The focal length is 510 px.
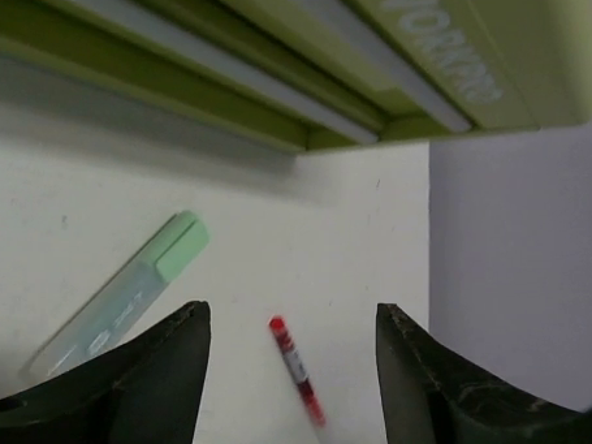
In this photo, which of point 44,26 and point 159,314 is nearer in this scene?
point 44,26

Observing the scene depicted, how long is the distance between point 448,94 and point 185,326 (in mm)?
197

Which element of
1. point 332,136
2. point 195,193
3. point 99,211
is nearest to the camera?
point 99,211

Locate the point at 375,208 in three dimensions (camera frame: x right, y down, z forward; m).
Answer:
(0.082, -0.013, 0.529)

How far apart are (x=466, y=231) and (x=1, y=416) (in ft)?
2.235

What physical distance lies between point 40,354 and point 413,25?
202 millimetres

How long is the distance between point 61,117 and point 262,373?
0.211 m

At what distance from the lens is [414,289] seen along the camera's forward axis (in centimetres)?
61.9

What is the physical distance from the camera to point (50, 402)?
0.074m

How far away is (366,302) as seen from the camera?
50.3 cm

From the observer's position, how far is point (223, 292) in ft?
1.067

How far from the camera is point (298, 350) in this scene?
0.397 meters

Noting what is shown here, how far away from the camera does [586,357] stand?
602mm

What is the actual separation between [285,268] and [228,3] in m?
0.218

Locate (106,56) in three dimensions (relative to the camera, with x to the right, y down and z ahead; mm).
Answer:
(-86, -74, 237)

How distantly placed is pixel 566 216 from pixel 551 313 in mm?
122

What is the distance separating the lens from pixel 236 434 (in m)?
0.329

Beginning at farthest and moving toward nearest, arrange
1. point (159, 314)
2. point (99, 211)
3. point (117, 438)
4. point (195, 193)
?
point (195, 193) → point (159, 314) → point (99, 211) → point (117, 438)

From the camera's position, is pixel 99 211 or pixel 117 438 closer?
pixel 117 438

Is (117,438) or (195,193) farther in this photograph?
(195,193)

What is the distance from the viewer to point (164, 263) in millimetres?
265

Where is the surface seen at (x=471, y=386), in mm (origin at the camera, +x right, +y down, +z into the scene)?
(29, 27, 82)

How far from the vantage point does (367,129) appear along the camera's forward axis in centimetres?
33.6
